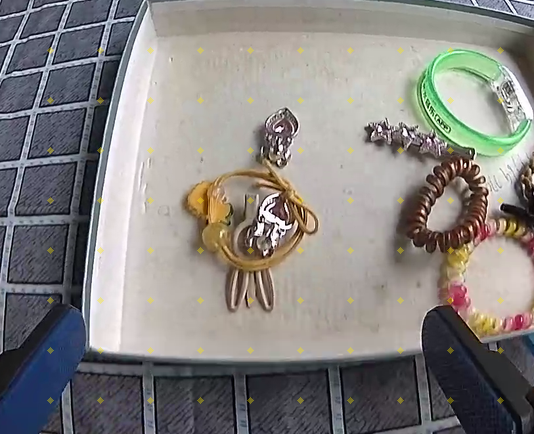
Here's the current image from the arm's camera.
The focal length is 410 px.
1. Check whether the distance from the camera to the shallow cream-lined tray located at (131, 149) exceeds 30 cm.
no
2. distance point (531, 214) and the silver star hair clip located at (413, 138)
8.1 cm
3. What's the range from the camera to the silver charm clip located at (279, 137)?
21.0 cm
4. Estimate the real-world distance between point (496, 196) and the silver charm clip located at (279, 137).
13.0 cm
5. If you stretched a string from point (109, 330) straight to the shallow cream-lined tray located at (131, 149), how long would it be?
9.8 cm
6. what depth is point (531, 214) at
19.1 cm
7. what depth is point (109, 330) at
17.1 cm
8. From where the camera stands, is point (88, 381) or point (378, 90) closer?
point (88, 381)
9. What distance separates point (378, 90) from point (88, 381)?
22.8 cm
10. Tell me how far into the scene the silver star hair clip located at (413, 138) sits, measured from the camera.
21.1 cm
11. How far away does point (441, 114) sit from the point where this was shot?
21.2 cm
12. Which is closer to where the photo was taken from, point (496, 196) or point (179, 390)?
point (179, 390)
